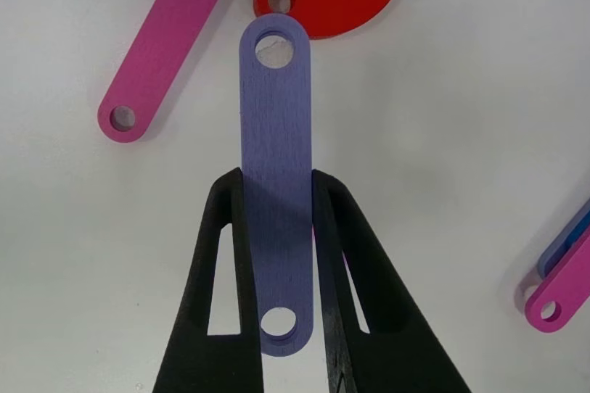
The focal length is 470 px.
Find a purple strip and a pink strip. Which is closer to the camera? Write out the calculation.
Purple strip: pixel (276, 130), depth: about 11.9 cm
Pink strip: pixel (169, 35), depth: about 16.2 cm
Comparison: 11.9 < 16.2
Closer to the camera: purple strip
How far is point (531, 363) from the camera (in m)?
0.211
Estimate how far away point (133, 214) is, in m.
0.177
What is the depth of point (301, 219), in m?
0.124
